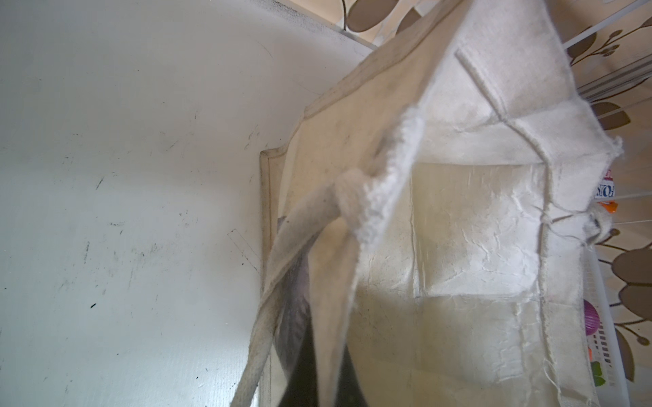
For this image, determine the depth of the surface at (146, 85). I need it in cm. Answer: 28.7 centimetres
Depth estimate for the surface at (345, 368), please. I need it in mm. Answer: 66 millimetres
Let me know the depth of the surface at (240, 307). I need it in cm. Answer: 28.5 centimetres
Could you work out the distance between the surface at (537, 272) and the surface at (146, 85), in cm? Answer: 48.7 centimetres
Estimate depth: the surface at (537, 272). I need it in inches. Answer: 8.8 inches
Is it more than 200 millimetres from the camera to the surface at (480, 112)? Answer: no
